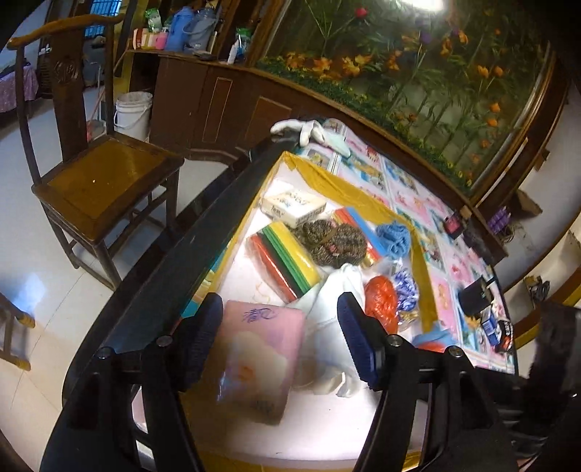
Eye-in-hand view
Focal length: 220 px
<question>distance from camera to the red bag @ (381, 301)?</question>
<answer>185 mm</answer>
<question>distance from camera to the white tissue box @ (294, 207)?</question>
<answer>225 mm</answer>
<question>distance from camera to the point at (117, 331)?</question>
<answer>116 mm</answer>
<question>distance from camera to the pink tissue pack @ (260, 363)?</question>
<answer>100 mm</answer>
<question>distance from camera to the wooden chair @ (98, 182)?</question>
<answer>484 mm</answer>
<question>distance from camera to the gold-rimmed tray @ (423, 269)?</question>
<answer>249 mm</answer>
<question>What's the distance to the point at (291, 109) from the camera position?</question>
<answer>1199 mm</answer>
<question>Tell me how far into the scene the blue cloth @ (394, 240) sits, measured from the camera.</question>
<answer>272 mm</answer>
